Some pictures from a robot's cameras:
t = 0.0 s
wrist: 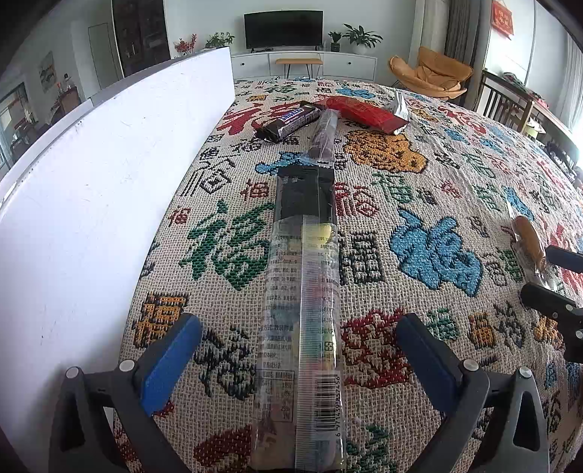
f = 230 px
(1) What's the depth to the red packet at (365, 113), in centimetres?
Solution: About 22.6 cm.
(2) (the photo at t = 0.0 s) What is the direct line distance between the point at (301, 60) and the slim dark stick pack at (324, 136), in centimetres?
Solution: About 244.8 cm.
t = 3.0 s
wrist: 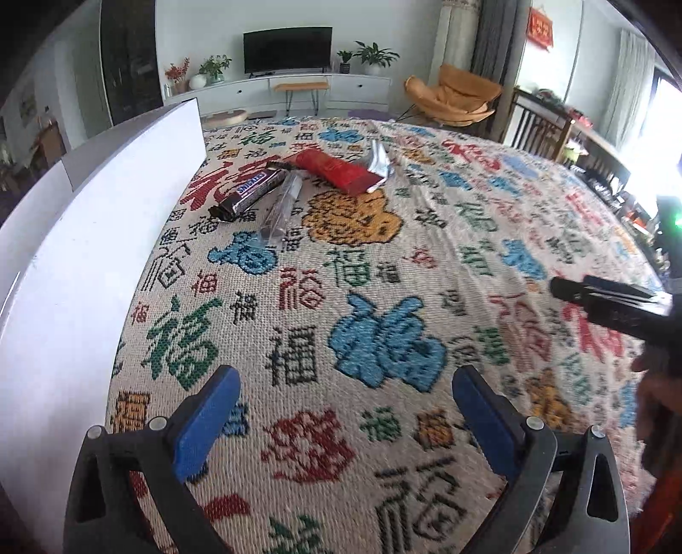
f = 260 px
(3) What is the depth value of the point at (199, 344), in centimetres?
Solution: About 15.1 cm.
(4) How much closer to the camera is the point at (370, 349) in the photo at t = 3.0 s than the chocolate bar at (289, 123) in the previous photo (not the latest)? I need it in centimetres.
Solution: 6.2 cm.
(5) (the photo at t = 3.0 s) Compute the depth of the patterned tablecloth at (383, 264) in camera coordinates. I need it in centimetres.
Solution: About 20.2 cm.
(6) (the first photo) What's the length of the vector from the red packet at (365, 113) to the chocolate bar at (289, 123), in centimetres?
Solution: About 8.9 cm.
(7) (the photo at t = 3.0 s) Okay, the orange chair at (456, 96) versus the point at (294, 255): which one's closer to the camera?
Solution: The point at (294, 255).
